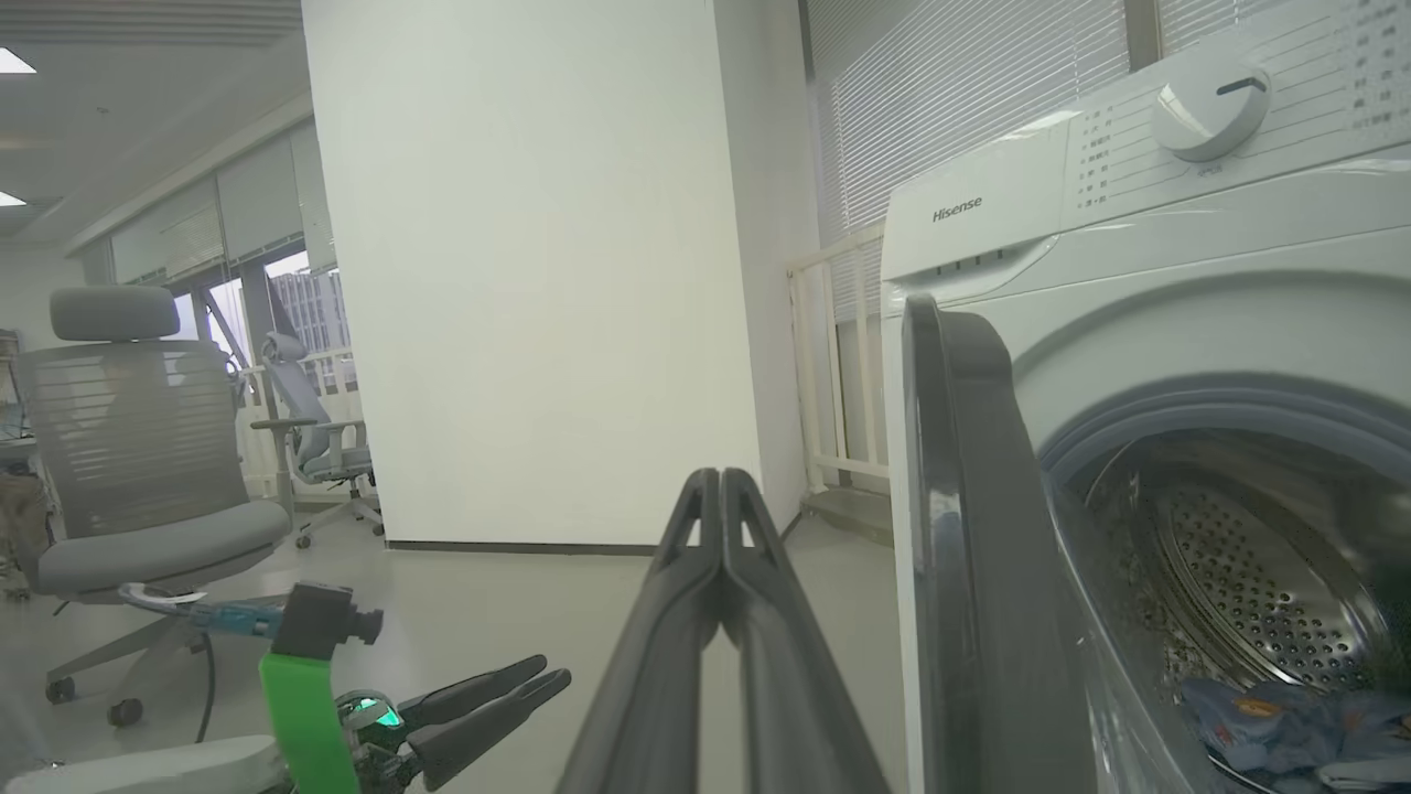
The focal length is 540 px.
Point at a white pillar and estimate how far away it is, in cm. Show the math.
Position in the image: (530, 277)
Edges: (341, 271), (782, 271)
Size in the image = 782 - 341 = 441 px
True size ~ 163.9 cm
Depth = focal length * true size / size in the image = 540 * 163.9 / 441 = 200.7 cm
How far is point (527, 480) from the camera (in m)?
1.951
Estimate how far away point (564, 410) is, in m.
1.865
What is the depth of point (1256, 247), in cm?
28.4
